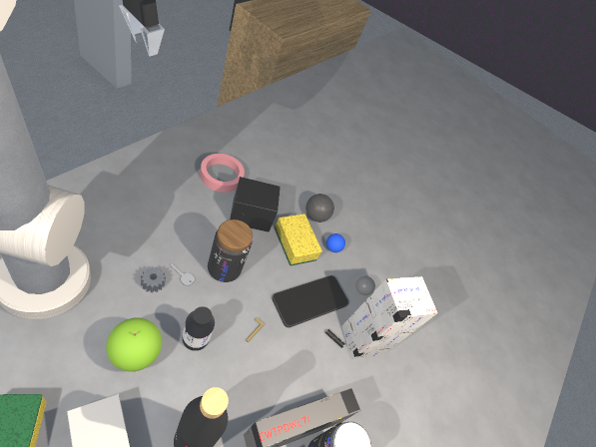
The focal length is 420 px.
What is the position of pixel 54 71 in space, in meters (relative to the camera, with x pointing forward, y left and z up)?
(2.087, 1.199, 0.749)

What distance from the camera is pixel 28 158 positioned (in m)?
0.473

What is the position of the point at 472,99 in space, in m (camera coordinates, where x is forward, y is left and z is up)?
(1.592, -0.671, 0.476)

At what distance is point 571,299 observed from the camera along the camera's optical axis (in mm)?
1096

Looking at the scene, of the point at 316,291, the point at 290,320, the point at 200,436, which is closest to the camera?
the point at 200,436

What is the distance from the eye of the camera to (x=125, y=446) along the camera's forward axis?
1.922ft

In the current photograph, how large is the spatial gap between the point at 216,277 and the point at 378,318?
31.8cm

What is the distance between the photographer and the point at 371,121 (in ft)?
4.280

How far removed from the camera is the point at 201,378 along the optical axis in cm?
71.1

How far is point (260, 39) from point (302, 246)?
1.298 m

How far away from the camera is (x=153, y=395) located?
0.675 meters

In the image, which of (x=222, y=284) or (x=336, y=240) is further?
(x=336, y=240)

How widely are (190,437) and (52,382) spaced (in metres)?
0.267

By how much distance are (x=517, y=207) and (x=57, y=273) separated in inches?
47.90

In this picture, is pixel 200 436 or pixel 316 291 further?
pixel 316 291

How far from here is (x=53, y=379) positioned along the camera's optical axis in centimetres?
64.9

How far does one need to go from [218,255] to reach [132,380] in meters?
0.243

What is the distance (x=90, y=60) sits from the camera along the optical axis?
7.097 ft

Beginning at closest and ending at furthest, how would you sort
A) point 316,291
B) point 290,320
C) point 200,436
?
point 200,436, point 290,320, point 316,291

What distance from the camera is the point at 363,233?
101.5 cm

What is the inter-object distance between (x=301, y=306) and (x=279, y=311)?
4.9cm

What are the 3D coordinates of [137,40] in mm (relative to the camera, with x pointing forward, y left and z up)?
(854, 325, 371)

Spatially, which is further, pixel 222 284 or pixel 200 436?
pixel 222 284
